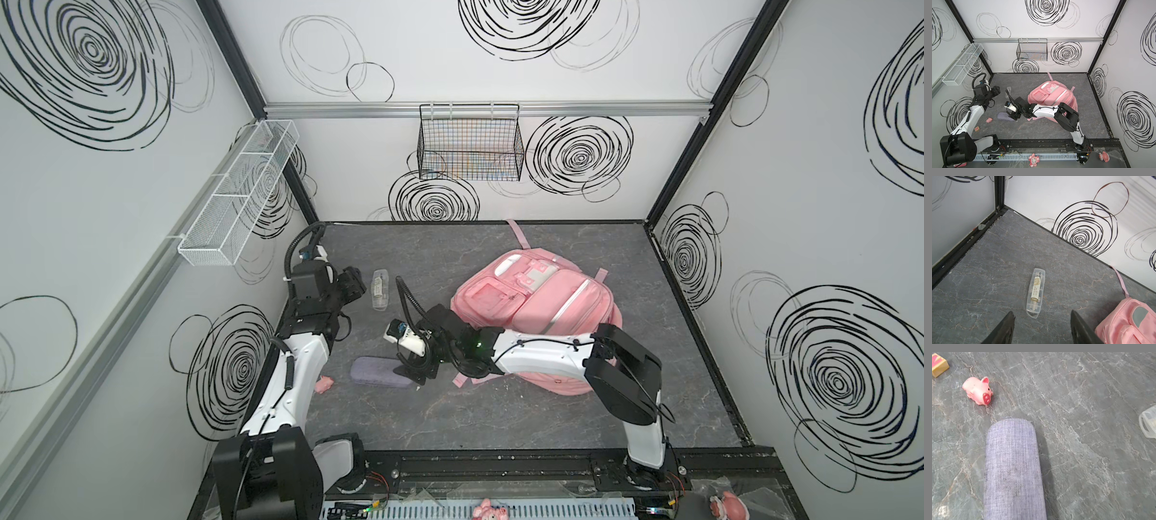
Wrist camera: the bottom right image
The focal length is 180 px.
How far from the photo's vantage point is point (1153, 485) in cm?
22.5

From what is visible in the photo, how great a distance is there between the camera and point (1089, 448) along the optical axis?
0.795 feet

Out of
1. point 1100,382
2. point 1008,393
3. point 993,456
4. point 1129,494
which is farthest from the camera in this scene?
point 1100,382

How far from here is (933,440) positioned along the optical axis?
0.232 m

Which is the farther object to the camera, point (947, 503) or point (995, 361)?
point (995, 361)

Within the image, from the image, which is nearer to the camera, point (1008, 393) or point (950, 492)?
point (950, 492)

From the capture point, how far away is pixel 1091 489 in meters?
0.216

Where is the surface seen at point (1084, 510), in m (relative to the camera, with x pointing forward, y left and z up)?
(0.204, -0.046, -0.080)

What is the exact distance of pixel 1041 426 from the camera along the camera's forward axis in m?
0.254

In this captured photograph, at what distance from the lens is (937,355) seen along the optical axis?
289mm

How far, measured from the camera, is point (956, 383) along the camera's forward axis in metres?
0.281

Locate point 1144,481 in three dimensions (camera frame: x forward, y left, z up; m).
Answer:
(0.226, -0.122, -0.053)

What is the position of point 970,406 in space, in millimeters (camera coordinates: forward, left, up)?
(261, 112, 41)

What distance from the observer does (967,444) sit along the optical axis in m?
0.232

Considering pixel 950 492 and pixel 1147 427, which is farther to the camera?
pixel 1147 427

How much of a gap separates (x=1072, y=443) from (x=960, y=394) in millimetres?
186

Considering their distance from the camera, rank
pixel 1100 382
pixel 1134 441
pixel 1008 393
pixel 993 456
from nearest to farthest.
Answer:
1. pixel 993 456
2. pixel 1134 441
3. pixel 1008 393
4. pixel 1100 382

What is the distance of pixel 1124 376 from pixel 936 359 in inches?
12.34

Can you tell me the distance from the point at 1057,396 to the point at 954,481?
0.185 m

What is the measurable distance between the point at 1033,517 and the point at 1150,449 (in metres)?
0.182

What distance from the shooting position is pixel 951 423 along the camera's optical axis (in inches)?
9.69

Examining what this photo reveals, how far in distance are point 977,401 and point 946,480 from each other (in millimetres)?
111

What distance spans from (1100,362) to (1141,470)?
0.616 feet
